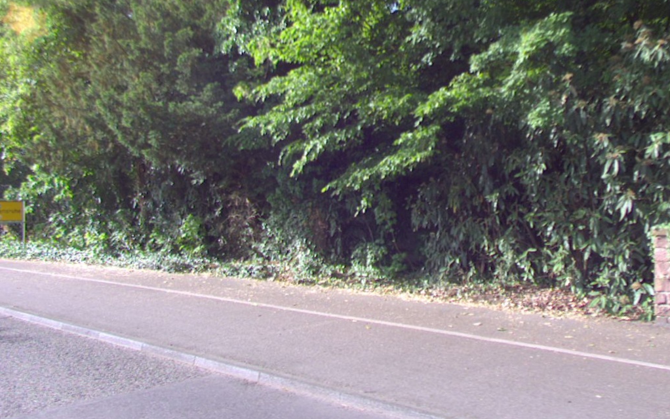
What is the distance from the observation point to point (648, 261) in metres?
8.44

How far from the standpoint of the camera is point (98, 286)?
13.1 metres

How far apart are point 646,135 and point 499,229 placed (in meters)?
3.16

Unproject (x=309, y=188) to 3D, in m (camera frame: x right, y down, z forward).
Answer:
(-0.48, -0.40, 12.81)

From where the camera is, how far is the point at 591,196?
8.94 metres

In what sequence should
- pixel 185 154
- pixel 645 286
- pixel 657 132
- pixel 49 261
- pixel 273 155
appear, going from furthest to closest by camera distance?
pixel 49 261 → pixel 273 155 → pixel 185 154 → pixel 657 132 → pixel 645 286

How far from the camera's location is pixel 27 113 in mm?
16888

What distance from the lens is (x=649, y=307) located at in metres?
8.46

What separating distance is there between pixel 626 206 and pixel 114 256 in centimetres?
1396

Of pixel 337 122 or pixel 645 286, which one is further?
pixel 337 122

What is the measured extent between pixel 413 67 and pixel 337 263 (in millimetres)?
4088

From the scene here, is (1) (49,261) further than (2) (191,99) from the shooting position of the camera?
Yes

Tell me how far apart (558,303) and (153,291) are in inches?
279

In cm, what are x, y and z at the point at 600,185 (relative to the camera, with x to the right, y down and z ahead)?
(369, -31, 887)

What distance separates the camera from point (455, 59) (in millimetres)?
10428

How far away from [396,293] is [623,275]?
3.54 m

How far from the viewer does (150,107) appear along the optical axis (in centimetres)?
1157

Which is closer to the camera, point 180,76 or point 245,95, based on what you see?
point 245,95

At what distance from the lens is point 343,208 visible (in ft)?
42.1

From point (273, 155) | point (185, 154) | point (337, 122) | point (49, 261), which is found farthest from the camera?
point (49, 261)

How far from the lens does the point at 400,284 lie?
1115cm

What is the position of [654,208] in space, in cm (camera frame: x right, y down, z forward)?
(413, -1, 821)

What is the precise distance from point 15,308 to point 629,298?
901 centimetres
